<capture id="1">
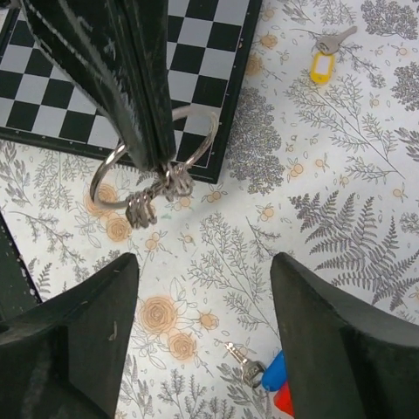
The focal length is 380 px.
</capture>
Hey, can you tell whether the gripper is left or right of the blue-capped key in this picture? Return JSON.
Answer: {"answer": "left"}
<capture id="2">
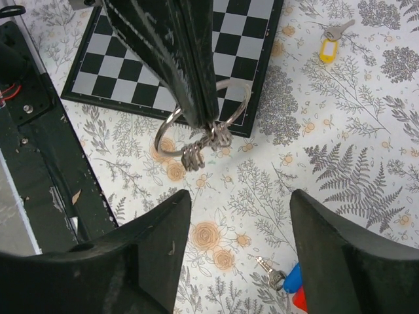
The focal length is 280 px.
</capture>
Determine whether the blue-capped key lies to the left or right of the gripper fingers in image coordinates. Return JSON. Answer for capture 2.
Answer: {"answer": "right"}
